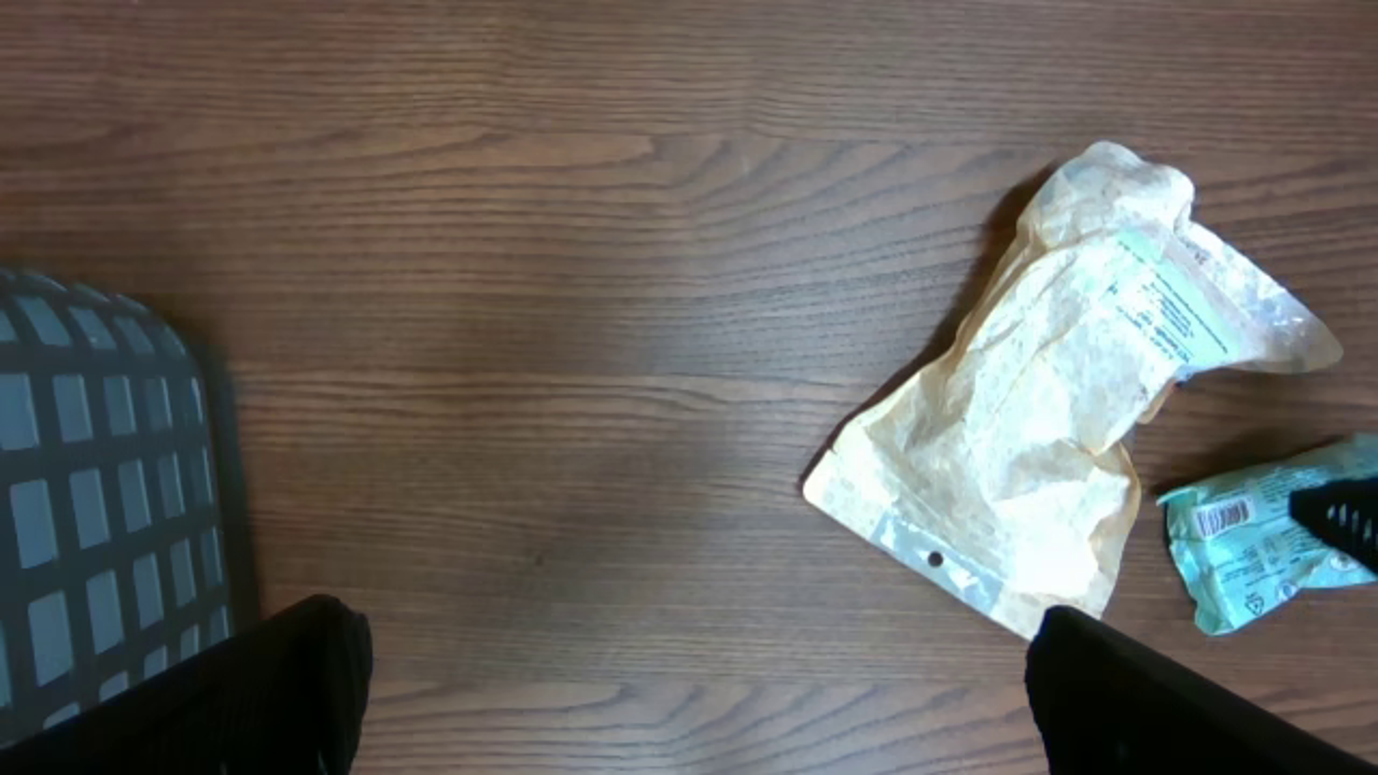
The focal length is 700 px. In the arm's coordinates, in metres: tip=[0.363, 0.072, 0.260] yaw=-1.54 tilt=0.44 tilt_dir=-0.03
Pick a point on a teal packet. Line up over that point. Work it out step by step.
Teal packet: pixel (1252, 558)
Where the gripper would land: (674, 448)
Offset right in the image ≈ 0.287 m
Offset up in the image ≈ -0.049 m
Image right, in the arm's axes = (cos(yaw), sin(yaw)) = (cos(-1.54), sin(-1.54)) = (0.031, -1.000)
Image up, in the arm's axes = (-sin(yaw), cos(yaw)) = (1.000, 0.031)
Move = offset right · image right + offset up · image up = 0.287 · (0.031, -1.000) + (-0.049) · (1.000, 0.031) = (-0.040, -0.289) m
New position = tip + move = (0.363, 0.072) + (-0.040, -0.289) = (0.323, -0.217) m
Distance to move = √((-0.040)² + (-0.289)²) = 0.292 m
Lined up already (within 0.02 m)? 0.292 ≥ 0.02, so no
